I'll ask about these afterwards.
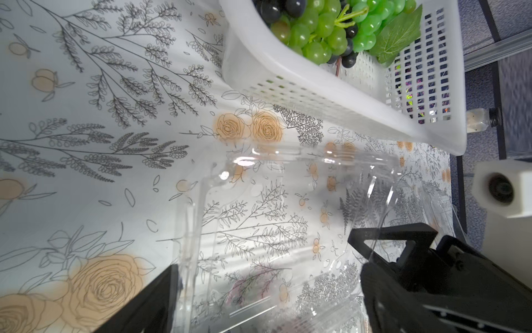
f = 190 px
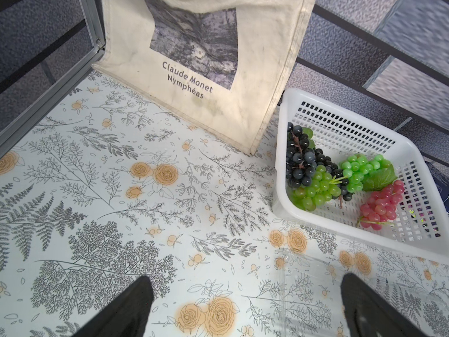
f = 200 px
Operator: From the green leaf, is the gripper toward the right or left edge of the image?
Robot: Left.
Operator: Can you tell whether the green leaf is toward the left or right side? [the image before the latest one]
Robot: Right.
